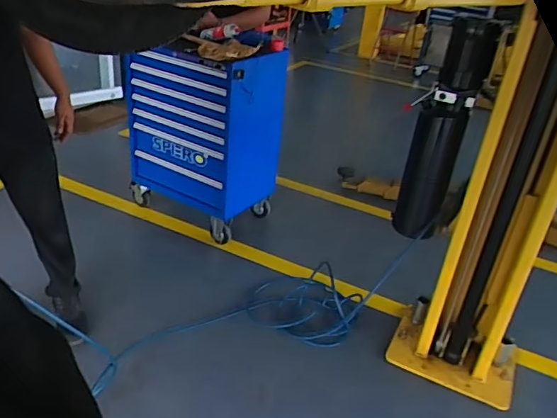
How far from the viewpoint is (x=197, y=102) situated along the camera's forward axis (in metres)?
2.472

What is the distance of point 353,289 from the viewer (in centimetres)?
224.9

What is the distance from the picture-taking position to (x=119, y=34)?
1249 millimetres

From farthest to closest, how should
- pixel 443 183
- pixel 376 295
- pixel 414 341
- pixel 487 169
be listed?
pixel 376 295
pixel 414 341
pixel 443 183
pixel 487 169

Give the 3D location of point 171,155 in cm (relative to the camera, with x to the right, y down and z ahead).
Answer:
(-57.2, -28.7, 269.9)

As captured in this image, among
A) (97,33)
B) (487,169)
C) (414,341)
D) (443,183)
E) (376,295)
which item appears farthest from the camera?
(376,295)

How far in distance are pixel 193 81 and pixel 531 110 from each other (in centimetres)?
149.6

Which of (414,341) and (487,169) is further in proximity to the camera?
(414,341)

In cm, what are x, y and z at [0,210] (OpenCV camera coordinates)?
(-98.4, 0.6, 177.9)

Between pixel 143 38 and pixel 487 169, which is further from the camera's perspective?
pixel 487 169

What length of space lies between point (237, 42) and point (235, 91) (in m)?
0.271

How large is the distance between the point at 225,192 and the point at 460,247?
117.5cm

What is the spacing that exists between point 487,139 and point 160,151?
1.720m

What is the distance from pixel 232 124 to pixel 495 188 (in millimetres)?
1211

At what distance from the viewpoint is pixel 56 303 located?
202.4 centimetres

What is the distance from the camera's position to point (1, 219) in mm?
1799

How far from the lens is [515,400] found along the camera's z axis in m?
2.073

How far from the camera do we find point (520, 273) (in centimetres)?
175.1

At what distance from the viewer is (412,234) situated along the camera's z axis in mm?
2003

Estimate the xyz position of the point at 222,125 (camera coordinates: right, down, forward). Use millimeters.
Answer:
(-268, -401, 2422)

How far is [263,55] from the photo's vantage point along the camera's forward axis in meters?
2.450

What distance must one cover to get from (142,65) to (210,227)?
922 mm

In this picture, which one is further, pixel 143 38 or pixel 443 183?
pixel 443 183
